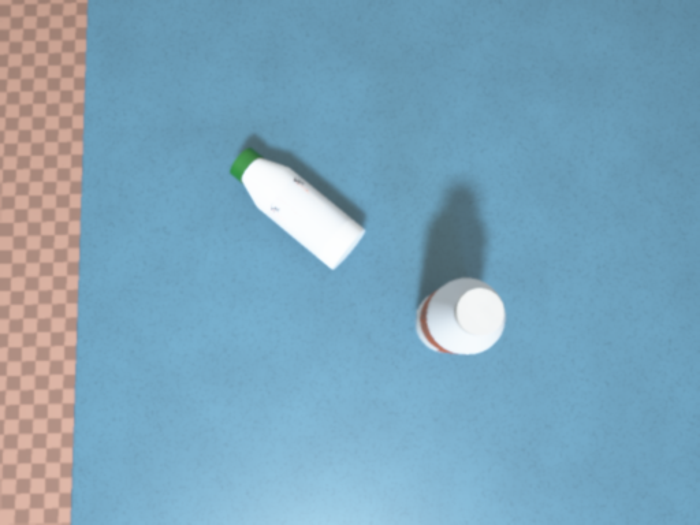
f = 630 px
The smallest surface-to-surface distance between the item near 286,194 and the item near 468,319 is 7.7 centimetres.
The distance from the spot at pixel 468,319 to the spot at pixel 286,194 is 20.1 centimetres.
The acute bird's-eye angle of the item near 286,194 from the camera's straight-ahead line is 48 deg.
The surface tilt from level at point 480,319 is 0 deg.
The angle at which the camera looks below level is 82 deg.
